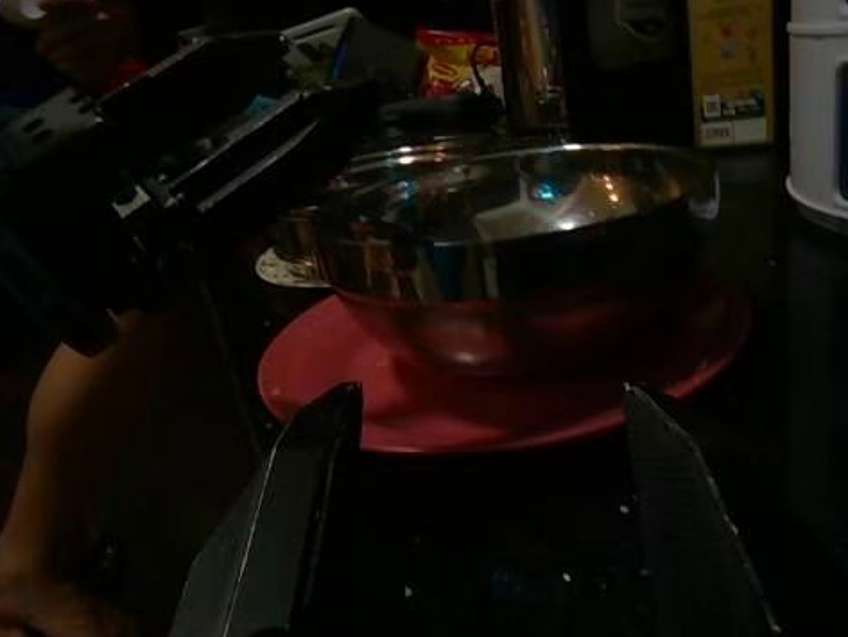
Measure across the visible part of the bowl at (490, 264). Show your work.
True span ≈ 14.1 cm
Edges: (327, 279), (702, 245)
Span in the image = √((702 − 327)² + (279 − 245)²) = 377 px
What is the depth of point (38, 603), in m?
0.823
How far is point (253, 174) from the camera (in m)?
0.195
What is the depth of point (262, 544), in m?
0.074
